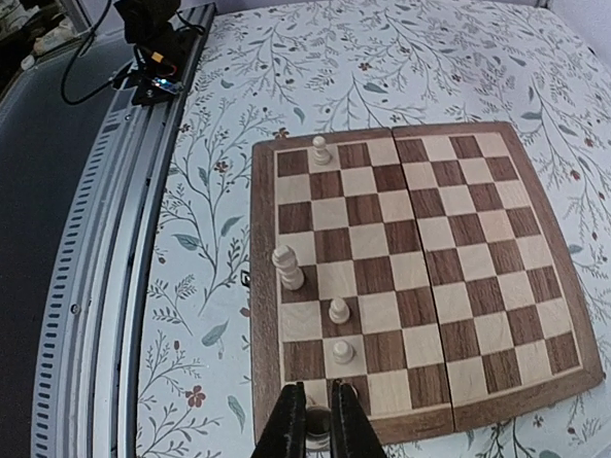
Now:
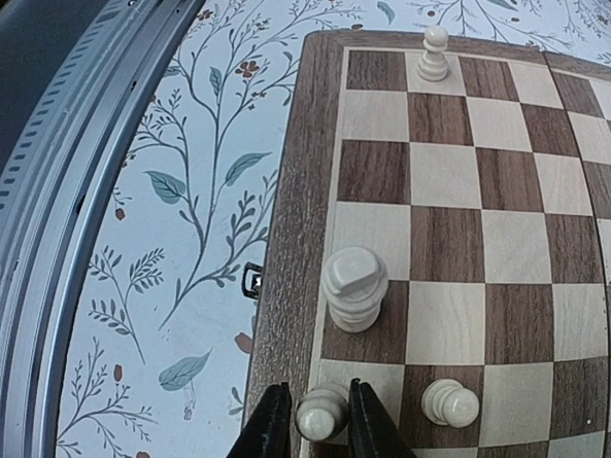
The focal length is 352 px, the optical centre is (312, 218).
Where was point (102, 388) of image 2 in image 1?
[167, 356]
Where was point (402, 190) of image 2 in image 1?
[309, 225]
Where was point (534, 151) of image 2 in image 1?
[378, 192]
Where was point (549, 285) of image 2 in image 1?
[387, 256]
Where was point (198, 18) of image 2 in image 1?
[180, 130]
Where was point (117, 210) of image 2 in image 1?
[160, 258]
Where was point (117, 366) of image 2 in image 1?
[176, 341]
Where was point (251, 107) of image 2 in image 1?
[228, 191]
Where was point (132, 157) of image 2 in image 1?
[161, 228]
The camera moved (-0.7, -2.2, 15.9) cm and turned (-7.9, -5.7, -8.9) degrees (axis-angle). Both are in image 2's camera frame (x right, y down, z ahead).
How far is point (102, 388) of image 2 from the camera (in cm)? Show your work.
In image 1: (167, 356)
Lens distortion: too large to triangulate
Depth by eye ~ 14.1 cm
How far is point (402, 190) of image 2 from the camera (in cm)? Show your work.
In image 1: (309, 225)
Lens distortion: small
With the camera's turn undone = (309, 225) rotated by (7.9, 5.7, 8.9) degrees = (347, 179)
Disparity in x = 347 - 402 = -55 px
Pixels from centre = 347 - 312 = 35 px
Depth = (focal length * move right - pixels from centre * move ahead) / disparity = (352 * (-0.7) - 35 * 15.9) / (-55) = (-246.4 - 556.5) / (-55) = -802.9 / (-55) = 14.6 cm
